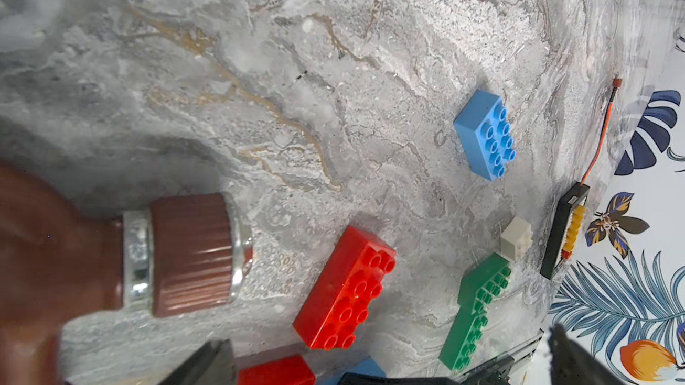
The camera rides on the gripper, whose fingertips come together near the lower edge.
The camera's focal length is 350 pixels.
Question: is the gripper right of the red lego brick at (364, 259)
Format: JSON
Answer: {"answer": true}

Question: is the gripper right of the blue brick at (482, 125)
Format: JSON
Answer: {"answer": false}

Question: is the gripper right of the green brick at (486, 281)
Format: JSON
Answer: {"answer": false}

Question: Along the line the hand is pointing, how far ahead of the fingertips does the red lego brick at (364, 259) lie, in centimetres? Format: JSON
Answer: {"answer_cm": 9.2}

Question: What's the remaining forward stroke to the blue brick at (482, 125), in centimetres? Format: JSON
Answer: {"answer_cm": 16.0}

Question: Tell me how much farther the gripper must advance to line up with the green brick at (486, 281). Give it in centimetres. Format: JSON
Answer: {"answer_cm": 20.5}

